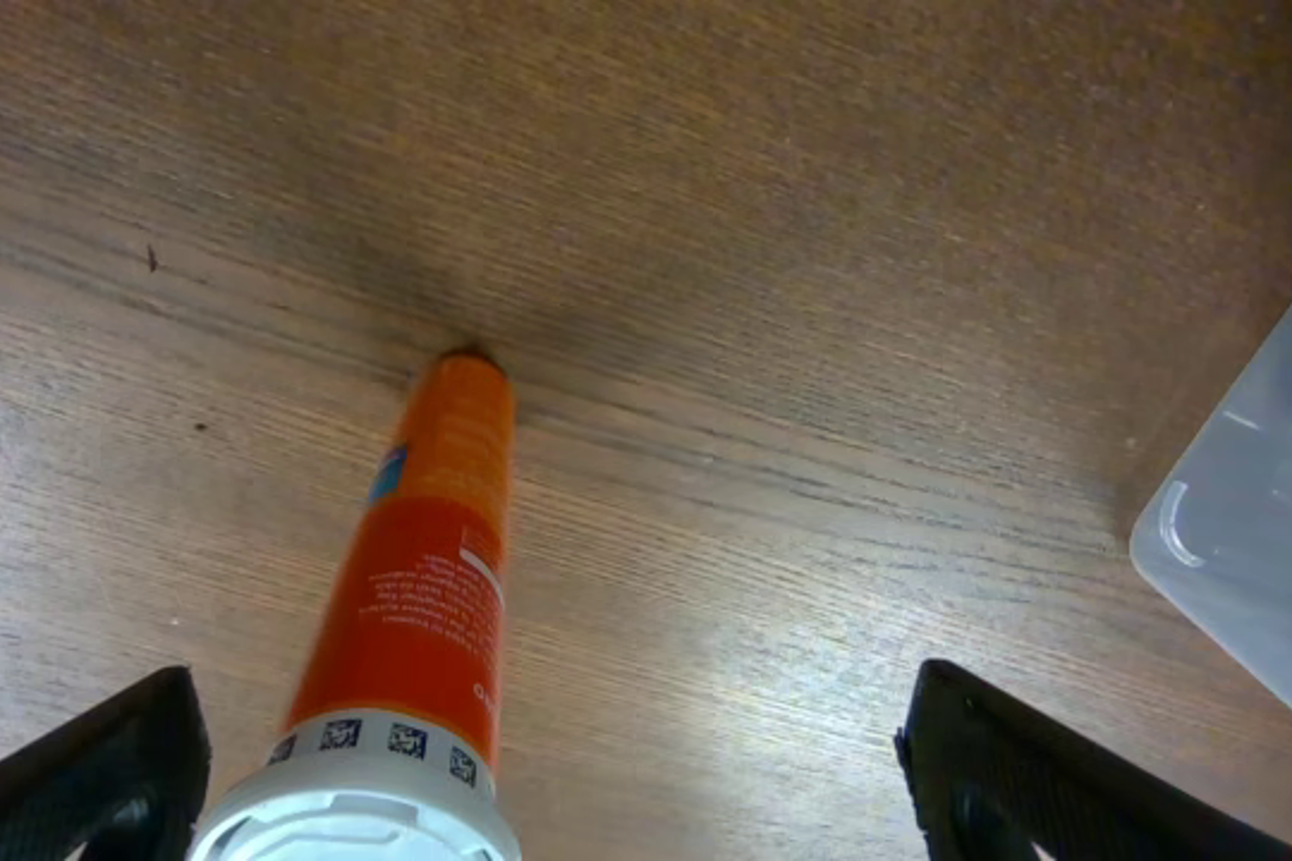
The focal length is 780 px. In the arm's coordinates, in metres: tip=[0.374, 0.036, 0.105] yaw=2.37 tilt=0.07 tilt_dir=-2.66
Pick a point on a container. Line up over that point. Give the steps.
Container: pixel (1226, 541)
Going straight down, the gripper lands at: (549, 390)
Offset right in the picture ≈ 0.197 m
Offset up in the picture ≈ -0.045 m
Picture right, in the arm's axes = (cos(yaw), sin(yaw)) = (cos(2.37), sin(2.37)) = (-0.717, 0.697)
Picture up, in the arm's axes = (-sin(yaw), cos(yaw)) = (-0.697, -0.717)
Move = offset right × picture right + offset up × picture up = 0.197 × (-0.717, 0.697) + (-0.045) × (-0.697, -0.717) = (-0.110, 0.170) m
New position = tip + move = (0.374, 0.036) + (-0.110, 0.170) = (0.264, 0.206) m
Length of the move = √((-0.110)² + 0.170²) = 0.202 m
Already lined up (within 0.02 m)? 0.202 ≥ 0.02, so no
